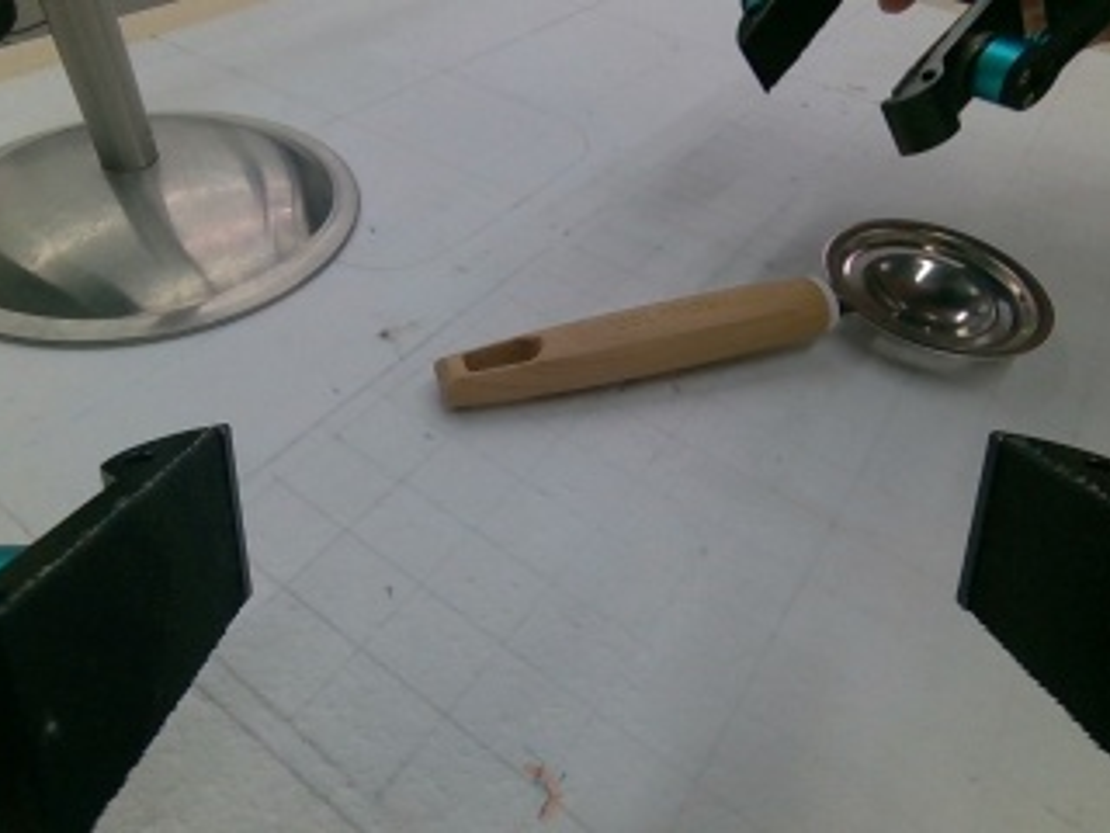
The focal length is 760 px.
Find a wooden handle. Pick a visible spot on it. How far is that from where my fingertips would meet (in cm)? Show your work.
Where the fingertips would meet: pixel (591, 466), depth ≈ 11.4 cm
Wooden handle: pixel (733, 321), depth ≈ 22.7 cm
Ahead = object depth - fingertip depth = 22.7 - 11.4 = 11.3 cm
Right of the fingertips ≈ 5.2 cm
Down from the fingertips ≈ -3.6 cm
Total distance = √(ahead² + right² + down²) = √(11.3² + 5.2² + (-3.6)²) = 12.9 cm
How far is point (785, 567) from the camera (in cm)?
18.7
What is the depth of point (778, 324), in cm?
23.1
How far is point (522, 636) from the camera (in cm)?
16.8
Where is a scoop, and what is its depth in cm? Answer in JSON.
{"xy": [941, 293], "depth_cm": 26.0}
